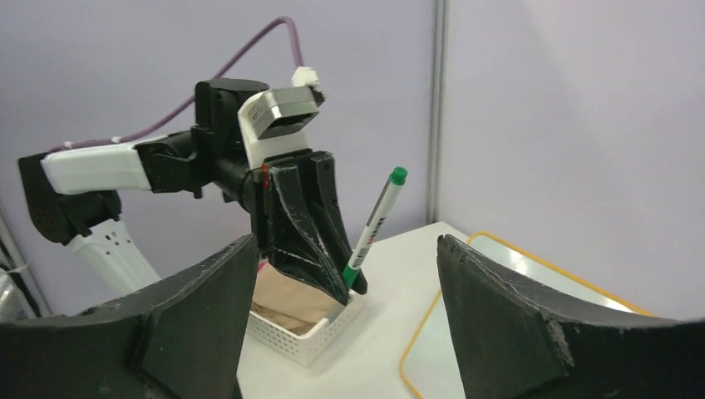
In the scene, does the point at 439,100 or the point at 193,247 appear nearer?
the point at 193,247

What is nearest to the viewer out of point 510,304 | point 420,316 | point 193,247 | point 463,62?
point 510,304

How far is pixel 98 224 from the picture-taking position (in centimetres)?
50.2

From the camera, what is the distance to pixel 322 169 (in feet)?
1.00

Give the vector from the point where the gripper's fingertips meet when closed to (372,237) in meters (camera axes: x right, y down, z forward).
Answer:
(0.017, 0.009, 0.106)

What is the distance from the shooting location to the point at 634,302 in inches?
27.16

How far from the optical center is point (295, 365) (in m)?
0.66

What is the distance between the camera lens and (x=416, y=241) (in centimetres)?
103.9

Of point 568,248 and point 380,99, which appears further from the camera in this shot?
point 380,99

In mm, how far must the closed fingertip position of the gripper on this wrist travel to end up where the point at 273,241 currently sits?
172

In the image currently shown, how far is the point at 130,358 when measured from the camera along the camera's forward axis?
0.06m

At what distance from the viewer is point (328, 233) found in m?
0.31

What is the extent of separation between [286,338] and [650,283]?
26.63 inches

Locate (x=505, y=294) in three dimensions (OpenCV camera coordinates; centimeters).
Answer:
(3.6, 2.2, 8.4)

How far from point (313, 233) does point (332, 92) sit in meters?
0.65

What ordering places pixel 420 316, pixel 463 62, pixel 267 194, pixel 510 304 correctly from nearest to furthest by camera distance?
pixel 510 304 < pixel 267 194 < pixel 420 316 < pixel 463 62

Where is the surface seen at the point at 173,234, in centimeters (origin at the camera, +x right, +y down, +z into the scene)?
(-40.8, 7.8, 82.3)

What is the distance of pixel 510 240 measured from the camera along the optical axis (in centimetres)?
93.1

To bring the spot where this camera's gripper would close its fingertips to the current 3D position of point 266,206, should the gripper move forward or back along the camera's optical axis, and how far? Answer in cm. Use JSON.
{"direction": "forward", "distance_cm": 15.0}

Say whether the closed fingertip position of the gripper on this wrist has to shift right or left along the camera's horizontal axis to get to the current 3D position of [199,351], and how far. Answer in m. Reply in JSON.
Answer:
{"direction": "left", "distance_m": 0.037}

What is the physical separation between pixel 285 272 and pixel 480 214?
2.631 feet

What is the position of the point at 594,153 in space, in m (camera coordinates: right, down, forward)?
(0.472, -0.092, 0.691)

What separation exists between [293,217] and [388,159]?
0.77 meters

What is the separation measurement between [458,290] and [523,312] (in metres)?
0.05

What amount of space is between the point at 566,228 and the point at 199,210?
0.83 metres

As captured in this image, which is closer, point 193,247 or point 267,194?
point 267,194

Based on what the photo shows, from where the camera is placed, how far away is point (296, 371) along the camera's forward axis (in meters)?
0.65
